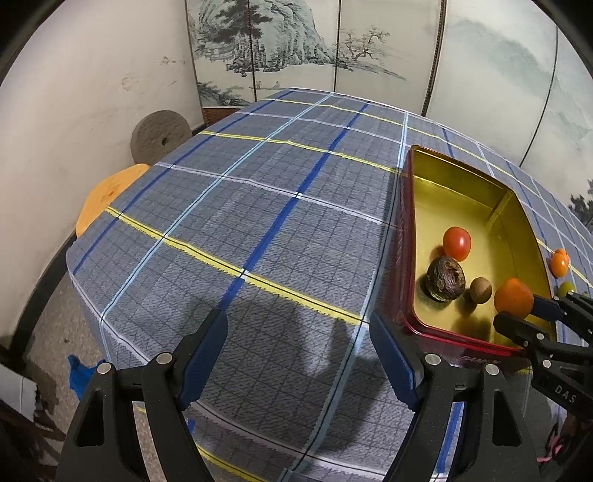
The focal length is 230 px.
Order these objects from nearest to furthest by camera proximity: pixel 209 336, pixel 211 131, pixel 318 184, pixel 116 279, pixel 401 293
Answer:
pixel 209 336
pixel 401 293
pixel 116 279
pixel 318 184
pixel 211 131

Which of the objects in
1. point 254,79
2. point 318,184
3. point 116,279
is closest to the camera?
point 116,279

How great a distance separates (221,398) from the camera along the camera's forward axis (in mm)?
123

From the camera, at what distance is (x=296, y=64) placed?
89.3 cm

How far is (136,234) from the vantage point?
0.689ft

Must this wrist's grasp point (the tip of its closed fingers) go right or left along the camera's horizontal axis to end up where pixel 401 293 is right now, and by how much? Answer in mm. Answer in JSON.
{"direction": "right", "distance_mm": 66}

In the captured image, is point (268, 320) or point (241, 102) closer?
point (268, 320)

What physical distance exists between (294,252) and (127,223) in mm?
209

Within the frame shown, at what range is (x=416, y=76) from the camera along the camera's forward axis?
59.8 cm

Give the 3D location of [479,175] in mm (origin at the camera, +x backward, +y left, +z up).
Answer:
(-221, -244, 101)

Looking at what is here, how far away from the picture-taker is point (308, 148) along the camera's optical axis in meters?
0.307

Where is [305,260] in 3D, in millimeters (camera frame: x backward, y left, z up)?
(-193, -7, -9)

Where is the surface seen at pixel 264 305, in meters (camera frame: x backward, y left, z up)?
(-0.168, 0.025, -0.042)

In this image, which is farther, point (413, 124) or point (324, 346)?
point (413, 124)

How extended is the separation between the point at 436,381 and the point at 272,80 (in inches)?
55.11

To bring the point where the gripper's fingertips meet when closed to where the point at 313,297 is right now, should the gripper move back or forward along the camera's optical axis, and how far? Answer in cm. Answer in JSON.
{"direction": "forward", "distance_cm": 4.3}

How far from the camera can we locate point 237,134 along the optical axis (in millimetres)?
342

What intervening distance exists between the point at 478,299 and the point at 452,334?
86mm

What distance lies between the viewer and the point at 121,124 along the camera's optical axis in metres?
0.897

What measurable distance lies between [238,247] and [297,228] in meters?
0.058

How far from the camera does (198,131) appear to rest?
145.4 centimetres

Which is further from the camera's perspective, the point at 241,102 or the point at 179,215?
the point at 241,102

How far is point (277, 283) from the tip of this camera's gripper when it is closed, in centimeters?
5.3

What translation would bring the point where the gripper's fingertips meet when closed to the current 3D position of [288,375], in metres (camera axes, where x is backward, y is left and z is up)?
(-0.006, 0.006, -0.049)

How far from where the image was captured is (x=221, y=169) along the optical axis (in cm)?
27.7

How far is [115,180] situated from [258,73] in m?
0.981

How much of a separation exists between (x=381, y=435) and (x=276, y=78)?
1.410 metres
